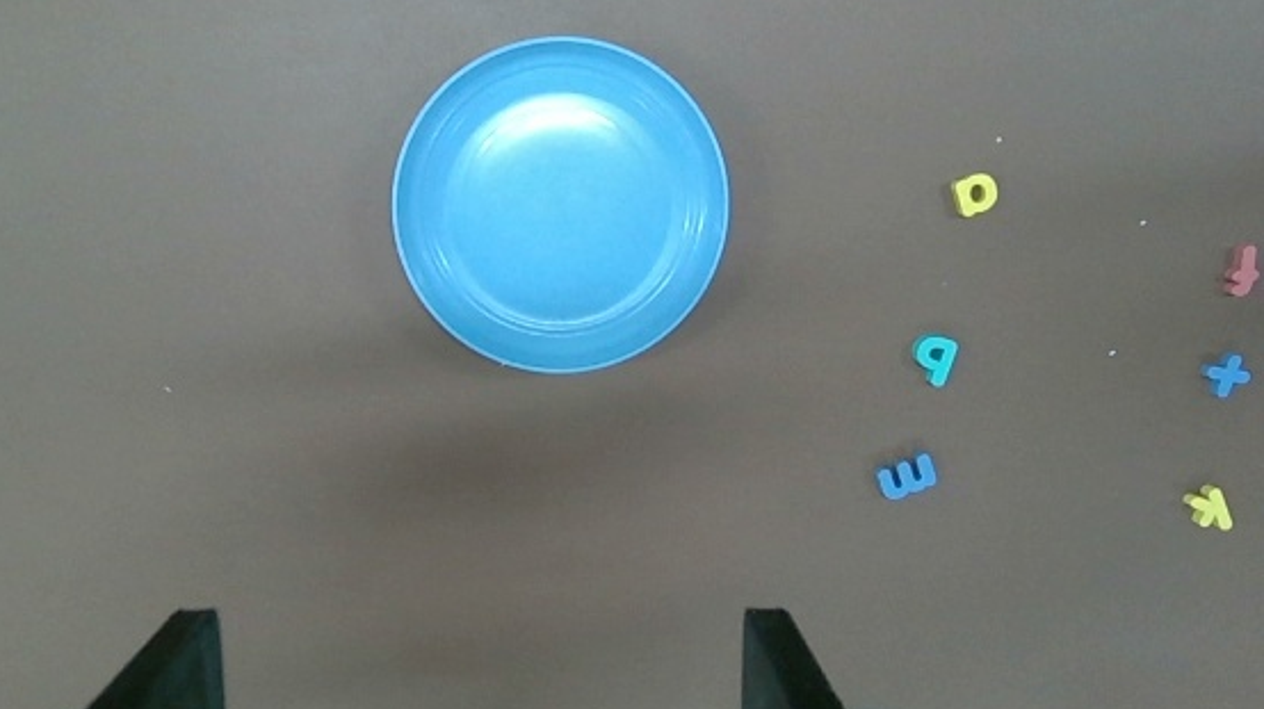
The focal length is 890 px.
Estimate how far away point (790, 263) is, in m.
0.557
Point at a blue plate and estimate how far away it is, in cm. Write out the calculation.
Pixel: (562, 172)
Endpoints: (560, 37), (560, 372)
Apparent span = 372 − 37 = 335 px
Real span ≈ 19.7 cm
Depth = focal length × real span ÷ apparent span = 890 × 19.7 ÷ 335 = 52.3 cm
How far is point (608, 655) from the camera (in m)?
0.595
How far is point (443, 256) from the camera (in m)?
0.533
